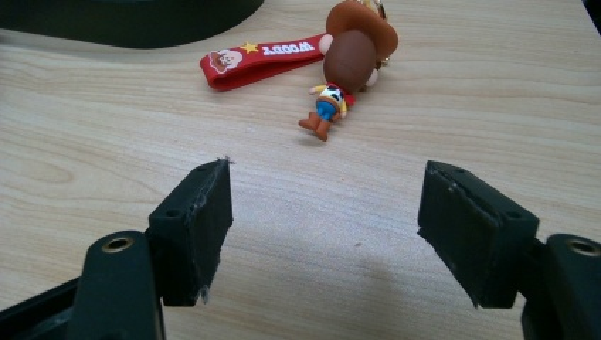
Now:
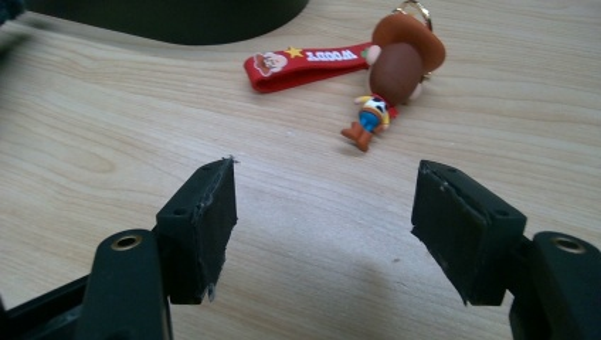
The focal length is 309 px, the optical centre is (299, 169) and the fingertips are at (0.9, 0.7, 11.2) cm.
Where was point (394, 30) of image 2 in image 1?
[345, 18]
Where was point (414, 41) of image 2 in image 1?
[365, 28]
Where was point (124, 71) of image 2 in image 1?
[80, 79]
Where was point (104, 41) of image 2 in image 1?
[58, 51]
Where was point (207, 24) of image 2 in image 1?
[161, 26]
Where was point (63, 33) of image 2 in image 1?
[15, 45]
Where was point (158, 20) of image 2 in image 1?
[110, 25]
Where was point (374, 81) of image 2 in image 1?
[328, 70]
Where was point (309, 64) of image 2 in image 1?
[265, 58]
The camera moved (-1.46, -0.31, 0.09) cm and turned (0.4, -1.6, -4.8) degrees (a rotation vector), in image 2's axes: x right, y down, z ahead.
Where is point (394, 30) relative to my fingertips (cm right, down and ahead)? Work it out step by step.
In image 1: (345, 18)
Lens distortion: small
With the camera's turn undone = (345, 18) rotated by (-0.4, 1.6, 4.8) degrees = (366, 25)
Disparity in x = 366 - 394 = -28 px
Pixels from centre = 366 - 299 = 67 px
Depth = (focal length × move right - pixels from centre × move ahead) / disparity = (309 × (-1.46) - 67 × 0.09) / (-28) = (-451.14 - 6.03) / (-28) = -457.17 / (-28) = 16.3 cm
Right of the camera = (x - centre x) × depth / focal length = (394 - 299) × 16.3 / 309 = 5.0 cm
Down from the camera = (y - centre y) × depth / focal length = (30 - 169) × 16.3 / 309 = -7.3 cm
Offset = (right, down, depth) - fingertips = (5.0, -7.3, 16.3) - (0.9, 0.7, 11.2) = (4.1, -8.0, 5.1) cm
Between the fingers? no
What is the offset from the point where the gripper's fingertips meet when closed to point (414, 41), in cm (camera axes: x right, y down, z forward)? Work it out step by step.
In image 1: (365, 28)
Lens distortion: small
With the camera's turn undone = (365, 28) rotated by (-0.4, 1.6, 4.8) degrees = (385, 36)
Disparity in x = 385 - 414 = -29 px
Pixels from centre = 385 - 299 = 86 px
Depth = (focal length × move right - pixels from centre × move ahead) / disparity = (309 × (-1.46) - 86 × 0.09) / (-29) = (-451.14 - 7.74) / (-29) = -458.88 / (-29) = 15.8 cm
Right of the camera = (x - centre x) × depth / focal length = (414 - 299) × 15.8 / 309 = 5.9 cm
Down from the camera = (y - centre y) × depth / focal length = (41 - 169) × 15.8 / 309 = -6.5 cm
Offset = (right, down, depth) - fingertips = (5.9, -6.5, 15.8) - (0.9, 0.7, 11.2) = (5.0, -7.2, 4.6) cm
Between the fingers? no
